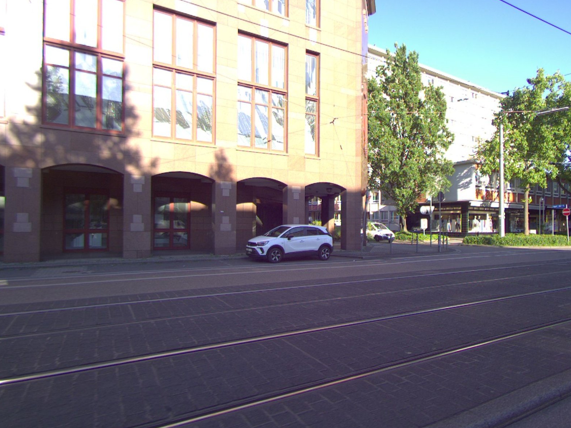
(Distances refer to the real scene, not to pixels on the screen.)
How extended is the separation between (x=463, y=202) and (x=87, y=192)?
1428 inches

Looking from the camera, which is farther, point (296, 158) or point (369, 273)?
point (296, 158)

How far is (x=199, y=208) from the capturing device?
19391 millimetres

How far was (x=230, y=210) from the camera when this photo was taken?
55.7ft

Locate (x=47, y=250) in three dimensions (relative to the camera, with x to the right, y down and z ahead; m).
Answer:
(-9.36, 1.39, 14.90)

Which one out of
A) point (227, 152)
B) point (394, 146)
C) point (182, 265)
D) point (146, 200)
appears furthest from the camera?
point (394, 146)

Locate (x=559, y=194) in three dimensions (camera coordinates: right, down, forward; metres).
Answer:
(37.77, -2.68, 46.67)

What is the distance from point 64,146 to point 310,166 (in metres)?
10.7

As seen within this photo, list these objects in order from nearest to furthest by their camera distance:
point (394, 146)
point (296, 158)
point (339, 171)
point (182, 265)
point (182, 265) → point (296, 158) → point (339, 171) → point (394, 146)

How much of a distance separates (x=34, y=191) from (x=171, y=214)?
6315 mm

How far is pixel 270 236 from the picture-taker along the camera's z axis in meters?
15.4

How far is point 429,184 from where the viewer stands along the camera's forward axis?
34.8 metres

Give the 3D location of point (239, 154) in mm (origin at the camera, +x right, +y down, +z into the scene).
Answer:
(-2158, -2700, 17191)

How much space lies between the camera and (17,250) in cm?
1349

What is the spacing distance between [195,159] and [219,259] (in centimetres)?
464

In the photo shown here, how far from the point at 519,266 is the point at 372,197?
59.2 meters

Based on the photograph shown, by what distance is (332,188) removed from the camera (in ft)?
80.9

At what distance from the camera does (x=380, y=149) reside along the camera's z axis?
35518mm

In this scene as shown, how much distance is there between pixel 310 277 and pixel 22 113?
1217cm

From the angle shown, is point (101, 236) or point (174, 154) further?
point (101, 236)

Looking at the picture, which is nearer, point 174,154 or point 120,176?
point 174,154

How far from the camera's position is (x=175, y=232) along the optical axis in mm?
19258

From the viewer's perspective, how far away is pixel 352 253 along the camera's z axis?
17.5 m
